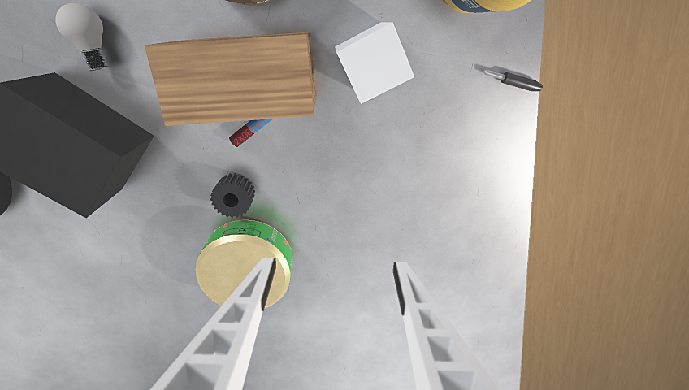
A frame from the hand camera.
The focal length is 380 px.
The distance between the lens and the point at (435, 245) is 14.7 inches.
From where the picture was taken, the box seen at (66, 142) is about 10.2 inches away.
From the viewpoint, the point at (587, 331) is farther than the gear seen at (230, 201) by approximately 42.9 inches.
A string stretched from the gear seen at (230, 201) to the battery seen at (248, 131) would measure 2.6 inches.
The distance separating the can seen at (240, 257) and the block seen at (234, 78) is roughly 6.3 inches.
Relative to the camera, the plug seen at (516, 80) sits at a depth of 11.9 inches.
Of the two, the block seen at (234, 78) and the battery seen at (248, 131), the one nearest the camera is the block.
Of the can seen at (240, 257) and the bulb seen at (82, 32), the one nearer the lens is the bulb.
